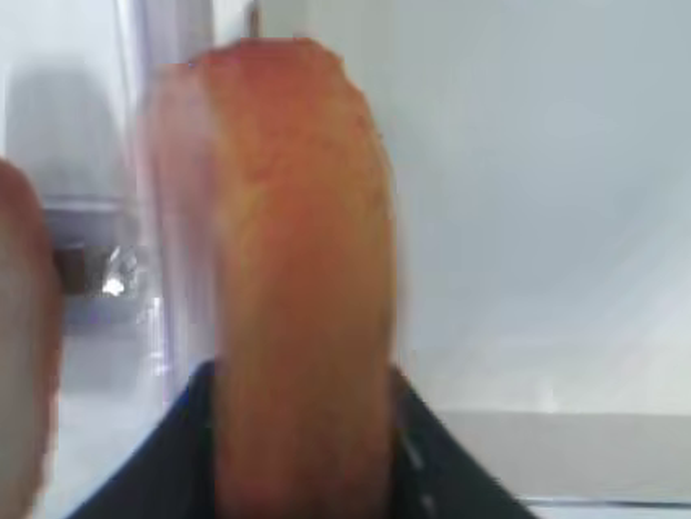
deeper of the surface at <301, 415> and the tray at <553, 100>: tray at <553, 100>
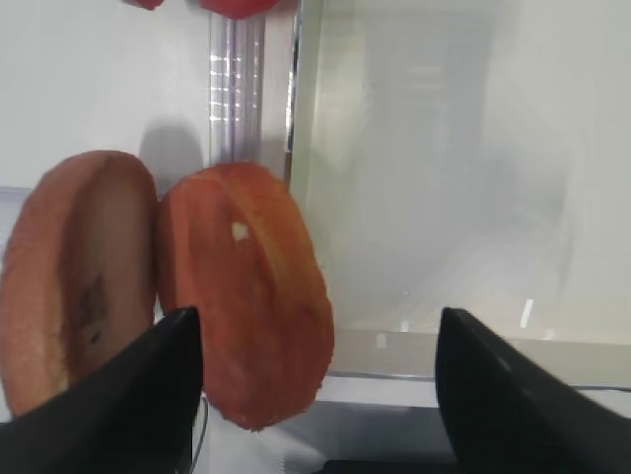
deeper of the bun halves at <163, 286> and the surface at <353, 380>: surface at <353, 380>
